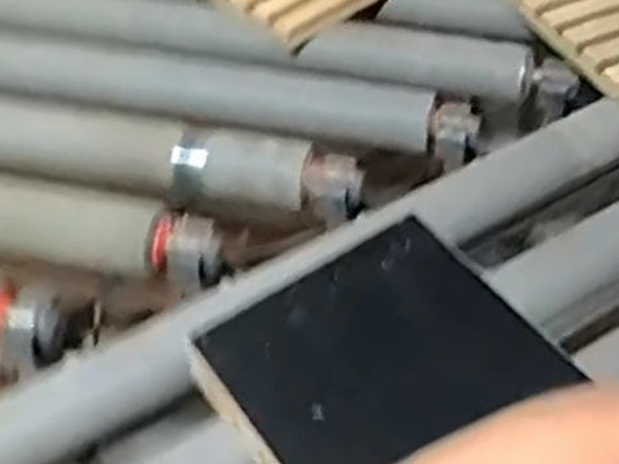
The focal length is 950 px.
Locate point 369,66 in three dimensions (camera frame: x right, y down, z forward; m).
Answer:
(0.054, -0.150, 0.855)

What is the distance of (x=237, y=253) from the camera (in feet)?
2.587

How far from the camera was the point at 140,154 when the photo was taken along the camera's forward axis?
80.9 centimetres

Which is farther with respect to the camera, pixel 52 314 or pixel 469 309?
pixel 52 314

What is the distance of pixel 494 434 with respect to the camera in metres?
0.436

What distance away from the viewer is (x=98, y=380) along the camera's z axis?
2.256 ft

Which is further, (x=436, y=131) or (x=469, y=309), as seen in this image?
(x=436, y=131)

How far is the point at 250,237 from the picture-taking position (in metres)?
0.791

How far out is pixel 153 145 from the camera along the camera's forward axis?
80.7 centimetres

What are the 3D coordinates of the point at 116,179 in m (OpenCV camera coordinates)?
(-0.160, -0.045, 0.803)

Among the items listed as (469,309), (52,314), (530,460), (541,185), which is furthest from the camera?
(541,185)

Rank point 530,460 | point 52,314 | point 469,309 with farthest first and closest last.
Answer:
point 52,314 → point 469,309 → point 530,460

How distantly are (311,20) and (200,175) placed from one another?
217 mm

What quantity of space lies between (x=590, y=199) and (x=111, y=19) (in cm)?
49.4

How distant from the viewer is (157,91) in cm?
86.8

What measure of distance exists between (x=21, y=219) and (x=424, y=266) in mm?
323

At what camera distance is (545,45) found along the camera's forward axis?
2.821ft

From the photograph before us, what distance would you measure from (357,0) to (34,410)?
18.77 inches

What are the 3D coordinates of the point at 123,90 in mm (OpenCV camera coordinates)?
(-169, -130, 868)

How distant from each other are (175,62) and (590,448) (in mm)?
562

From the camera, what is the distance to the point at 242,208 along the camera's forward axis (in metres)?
0.790

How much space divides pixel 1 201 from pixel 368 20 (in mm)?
379

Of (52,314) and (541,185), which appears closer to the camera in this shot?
(52,314)
